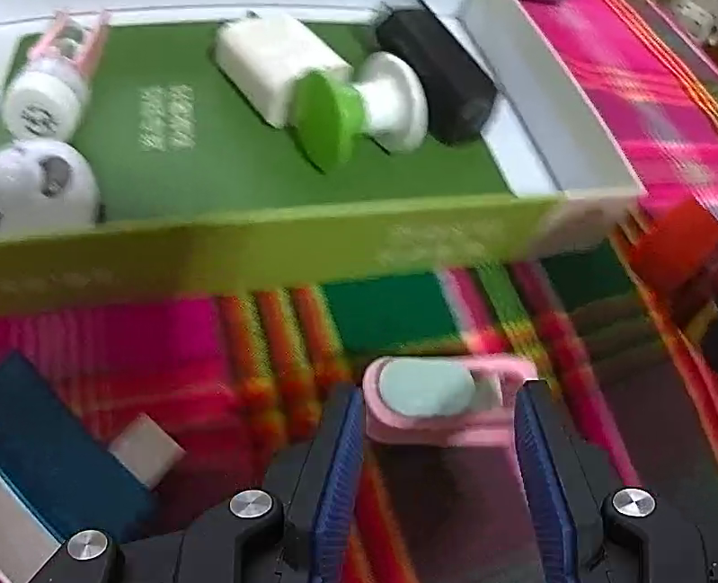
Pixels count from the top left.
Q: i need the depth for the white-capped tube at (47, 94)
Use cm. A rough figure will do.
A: 14cm
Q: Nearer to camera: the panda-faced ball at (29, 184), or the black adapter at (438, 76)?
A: The panda-faced ball
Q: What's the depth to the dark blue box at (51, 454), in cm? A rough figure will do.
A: 11cm
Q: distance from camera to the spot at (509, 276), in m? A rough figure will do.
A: 0.18m
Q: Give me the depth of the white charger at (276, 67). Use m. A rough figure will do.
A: 0.17m
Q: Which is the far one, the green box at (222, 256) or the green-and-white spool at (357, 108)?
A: The green-and-white spool
